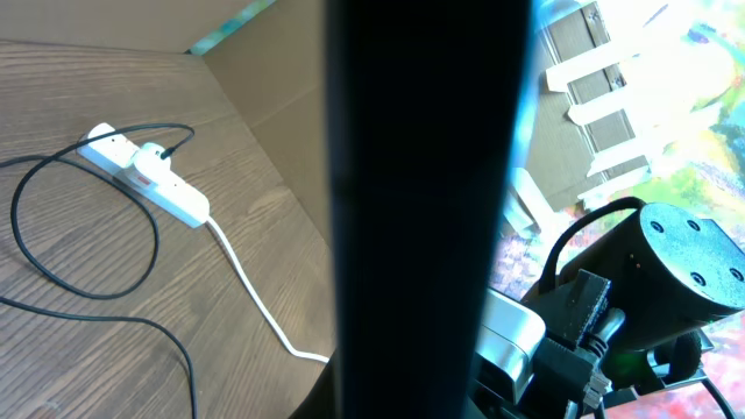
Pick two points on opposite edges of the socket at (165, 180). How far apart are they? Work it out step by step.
Actual size ≈ 18.5 cm
Endpoints: (102, 139), (208, 208)
Size in pixels = √((208 − 102)² + (208 − 139)²) = 126 px
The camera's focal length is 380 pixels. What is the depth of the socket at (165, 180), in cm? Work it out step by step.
Distance from the camera = focal length × actual size / size in pixels = 380 × 18.5 / 126 = 55.8 cm
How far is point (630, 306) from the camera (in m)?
0.17
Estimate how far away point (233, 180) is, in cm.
82.1
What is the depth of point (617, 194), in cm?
98.7
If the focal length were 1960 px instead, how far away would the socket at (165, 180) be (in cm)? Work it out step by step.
Distance from the camera = focal length × actual size / size in pixels = 1960 × 18.5 / 126 = 287.8 cm
